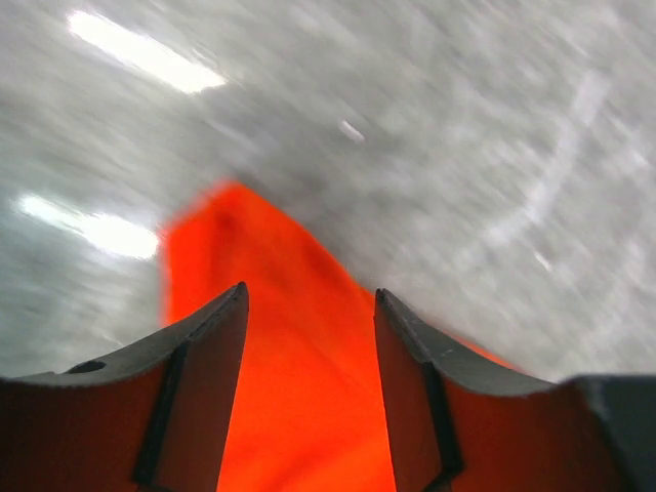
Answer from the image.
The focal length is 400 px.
viewer distance to pixel <167, 356>	8.2 centimeters
camera range to pixel <90, 233>	20.7 centimeters
sensor-to-pixel <357, 242> distance	24.8 centimeters
pixel <357, 242> to pixel <90, 233> straight line	14.7 centimeters
pixel <157, 118> depth from viewpoint	19.8 centimeters
